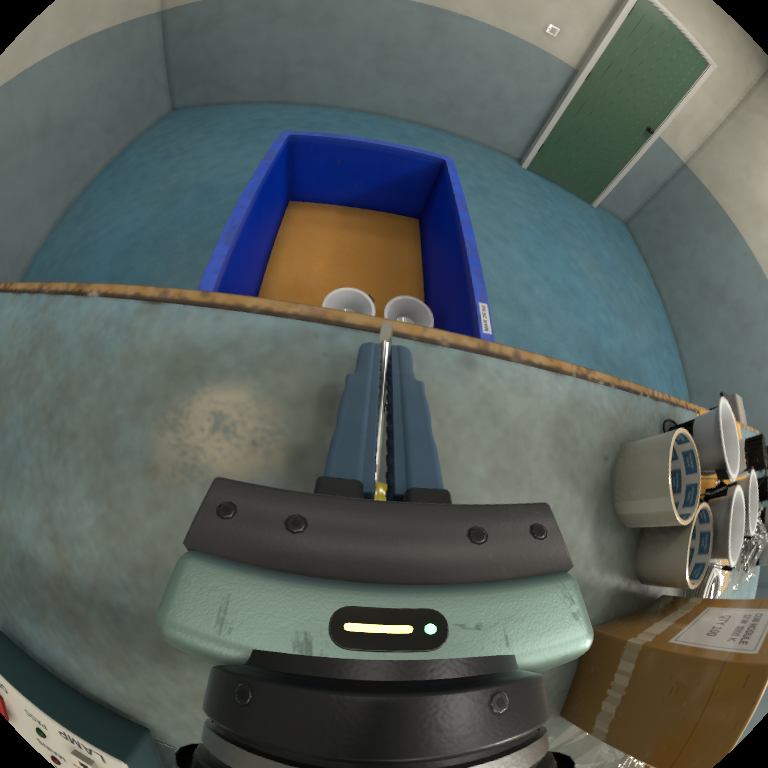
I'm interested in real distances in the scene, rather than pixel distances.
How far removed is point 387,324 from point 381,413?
55 millimetres

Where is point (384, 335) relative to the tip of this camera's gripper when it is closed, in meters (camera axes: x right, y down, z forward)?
(0.000, -0.014, 0.007)

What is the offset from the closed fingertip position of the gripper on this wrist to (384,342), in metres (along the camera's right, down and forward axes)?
(0.000, -0.009, 0.004)

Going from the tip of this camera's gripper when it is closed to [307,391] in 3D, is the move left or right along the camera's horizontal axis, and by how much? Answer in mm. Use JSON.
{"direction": "left", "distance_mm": 45}

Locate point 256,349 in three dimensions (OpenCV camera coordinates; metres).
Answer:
(-0.079, -0.021, 0.177)

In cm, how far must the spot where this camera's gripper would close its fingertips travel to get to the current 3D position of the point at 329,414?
4.5

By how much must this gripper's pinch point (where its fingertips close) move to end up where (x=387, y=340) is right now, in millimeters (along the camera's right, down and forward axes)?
(2, -10, 5)

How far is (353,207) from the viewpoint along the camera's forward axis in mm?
702

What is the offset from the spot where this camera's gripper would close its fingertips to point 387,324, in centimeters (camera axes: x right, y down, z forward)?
(0.2, -2.1, 1.1)

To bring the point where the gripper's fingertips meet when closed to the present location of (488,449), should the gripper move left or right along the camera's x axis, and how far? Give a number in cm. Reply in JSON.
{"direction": "right", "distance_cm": 6.8}

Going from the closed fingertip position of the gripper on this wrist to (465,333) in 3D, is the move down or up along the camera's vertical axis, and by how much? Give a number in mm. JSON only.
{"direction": "up", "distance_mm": 61}

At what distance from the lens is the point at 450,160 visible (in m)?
0.555

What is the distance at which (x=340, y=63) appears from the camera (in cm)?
131.6

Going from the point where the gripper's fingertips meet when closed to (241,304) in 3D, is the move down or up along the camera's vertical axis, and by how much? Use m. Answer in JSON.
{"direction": "up", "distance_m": 0.039}

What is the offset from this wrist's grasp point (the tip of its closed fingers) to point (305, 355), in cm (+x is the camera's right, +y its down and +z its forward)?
(-4.8, -0.3, 1.5)

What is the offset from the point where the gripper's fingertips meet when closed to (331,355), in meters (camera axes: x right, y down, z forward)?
(-0.033, -0.003, 0.018)

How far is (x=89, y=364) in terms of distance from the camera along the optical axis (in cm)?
14.4

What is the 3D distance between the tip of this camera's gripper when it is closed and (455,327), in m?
0.340
